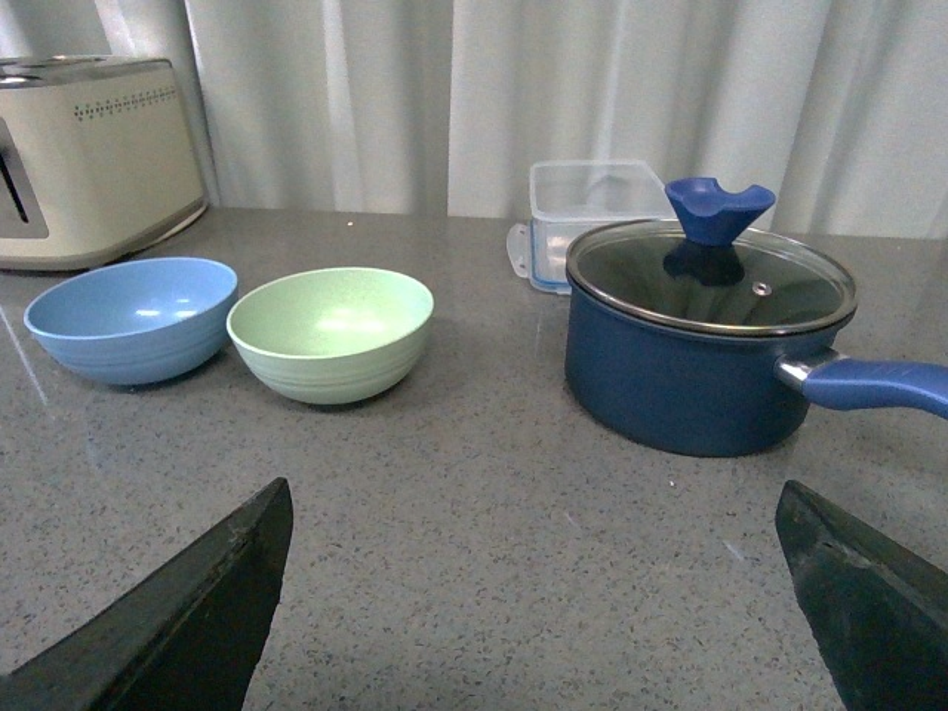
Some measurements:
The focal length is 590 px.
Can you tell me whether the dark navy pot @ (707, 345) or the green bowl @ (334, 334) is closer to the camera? the dark navy pot
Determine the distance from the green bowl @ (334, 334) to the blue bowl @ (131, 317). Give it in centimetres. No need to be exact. approximately 16 cm
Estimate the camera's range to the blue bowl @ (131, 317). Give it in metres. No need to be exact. approximately 0.46 m
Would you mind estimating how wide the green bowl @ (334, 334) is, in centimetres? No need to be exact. approximately 12 cm
